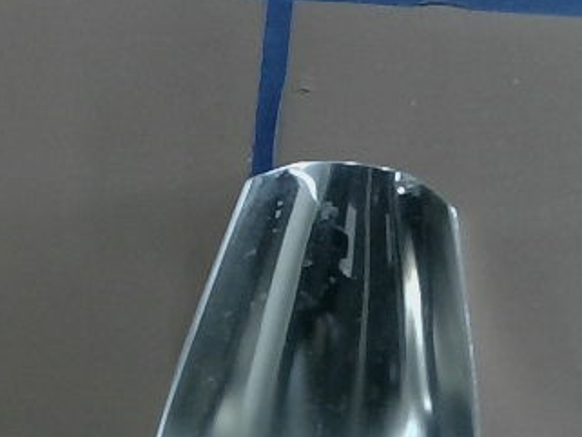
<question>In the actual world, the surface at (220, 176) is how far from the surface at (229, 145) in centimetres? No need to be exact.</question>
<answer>1 centimeter.</answer>
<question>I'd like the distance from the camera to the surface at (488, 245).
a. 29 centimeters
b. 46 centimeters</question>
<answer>a</answer>
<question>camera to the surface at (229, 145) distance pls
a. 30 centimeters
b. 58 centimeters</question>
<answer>a</answer>
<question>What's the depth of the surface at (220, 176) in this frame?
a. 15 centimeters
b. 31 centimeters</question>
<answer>b</answer>
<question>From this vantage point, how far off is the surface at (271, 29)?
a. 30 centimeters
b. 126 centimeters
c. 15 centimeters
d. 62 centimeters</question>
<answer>a</answer>
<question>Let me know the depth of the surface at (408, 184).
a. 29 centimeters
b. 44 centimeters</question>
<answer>a</answer>
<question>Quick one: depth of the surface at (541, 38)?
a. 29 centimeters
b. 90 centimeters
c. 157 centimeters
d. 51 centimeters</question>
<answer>a</answer>
